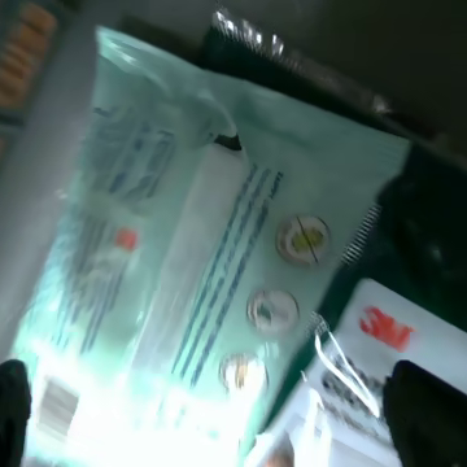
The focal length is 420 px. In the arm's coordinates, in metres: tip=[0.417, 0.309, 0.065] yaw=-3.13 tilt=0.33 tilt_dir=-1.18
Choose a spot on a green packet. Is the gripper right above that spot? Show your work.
Green packet: at (230, 179)
Spot straight below the gripper: (215, 332)
Offset right in the picture ≈ 0.004 m
Offset up in the picture ≈ 0.045 m
Picture right, in the arm's axes = (cos(yaw), sin(yaw)) = (cos(-3.13), sin(-3.13)) = (-1.000, -0.012)
Picture up, in the arm's axes = (-sin(yaw), cos(yaw)) = (0.012, -1.000)
Move = offset right · picture right + offset up · picture up = 0.004 · (-1.000, -0.012) + 0.045 · (0.012, -1.000) = (-0.003, -0.045) m
New position = tip + move = (0.417, 0.309) + (-0.003, -0.045) = (0.414, 0.264) m
Distance to move = √((-0.003)² + (-0.045)²) = 0.045 m
Lined up (within 0.02 m)? 0.045 ≥ 0.02, so no
